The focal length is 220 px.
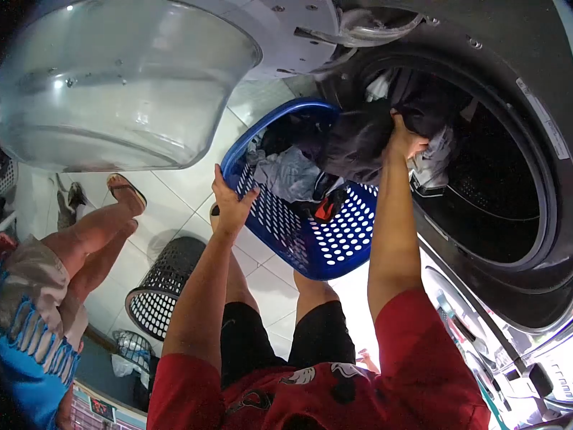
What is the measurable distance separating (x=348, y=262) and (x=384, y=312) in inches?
14.85

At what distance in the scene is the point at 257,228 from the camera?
0.519 metres

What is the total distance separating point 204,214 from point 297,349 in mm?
654

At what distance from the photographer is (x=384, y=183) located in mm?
332

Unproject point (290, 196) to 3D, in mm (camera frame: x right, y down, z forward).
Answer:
(12, -63, 740)

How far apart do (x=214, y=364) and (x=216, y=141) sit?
28.87 inches

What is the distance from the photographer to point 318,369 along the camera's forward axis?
0.240 metres

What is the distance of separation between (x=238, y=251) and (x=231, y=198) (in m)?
0.678

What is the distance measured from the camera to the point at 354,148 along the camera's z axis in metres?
0.412

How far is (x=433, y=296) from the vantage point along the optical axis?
80.4cm

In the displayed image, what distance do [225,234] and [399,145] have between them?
0.334 metres

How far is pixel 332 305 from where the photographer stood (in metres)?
0.552

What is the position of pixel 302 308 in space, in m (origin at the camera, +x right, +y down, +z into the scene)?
(0.042, 0.259, 0.574)

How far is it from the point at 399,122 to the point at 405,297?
0.990ft

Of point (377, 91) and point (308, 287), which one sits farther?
point (308, 287)

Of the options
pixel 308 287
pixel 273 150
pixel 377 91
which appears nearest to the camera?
pixel 377 91

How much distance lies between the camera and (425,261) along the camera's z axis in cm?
79.7

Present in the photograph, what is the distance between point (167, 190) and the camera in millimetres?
846

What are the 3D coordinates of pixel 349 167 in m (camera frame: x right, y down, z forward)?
(0.132, -0.101, 0.444)

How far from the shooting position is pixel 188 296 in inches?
10.91

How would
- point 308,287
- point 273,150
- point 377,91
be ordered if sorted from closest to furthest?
point 377,91 → point 308,287 → point 273,150

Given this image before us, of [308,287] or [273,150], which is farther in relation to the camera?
[273,150]
